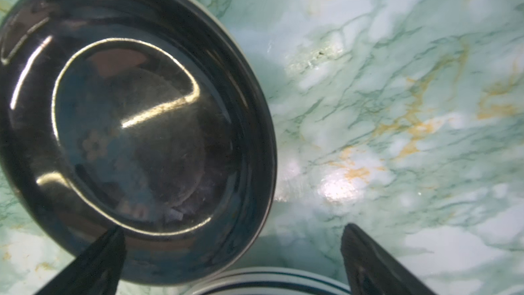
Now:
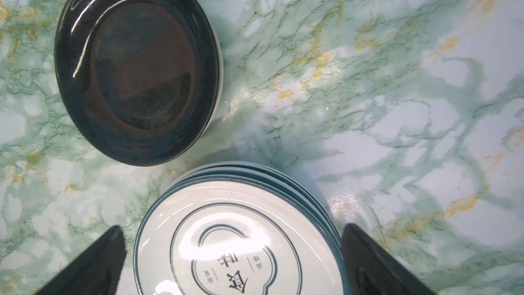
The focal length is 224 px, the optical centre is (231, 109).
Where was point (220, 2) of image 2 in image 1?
[261, 33]
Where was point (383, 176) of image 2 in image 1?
[484, 282]
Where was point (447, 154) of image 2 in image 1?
out of view
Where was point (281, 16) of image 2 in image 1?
[363, 60]
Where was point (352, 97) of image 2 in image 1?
[459, 184]
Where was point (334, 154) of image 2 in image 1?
[419, 253]
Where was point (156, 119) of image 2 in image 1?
[164, 217]
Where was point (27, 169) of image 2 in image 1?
out of view
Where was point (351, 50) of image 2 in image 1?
[469, 119]
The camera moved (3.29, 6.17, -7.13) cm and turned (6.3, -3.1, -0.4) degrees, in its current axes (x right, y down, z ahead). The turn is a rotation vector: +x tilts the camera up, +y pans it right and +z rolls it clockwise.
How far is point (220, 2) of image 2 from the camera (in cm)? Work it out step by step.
Same point in image 1: (261, 33)
Lens distortion: small, but non-square pixels can throw off triangulation
Depth by eye ≈ 19.2 cm
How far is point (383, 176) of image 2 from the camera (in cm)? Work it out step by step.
Same point in image 1: (484, 282)
Lens distortion: small, but non-square pixels can throw off triangulation
Depth by eye ≈ 18.6 cm
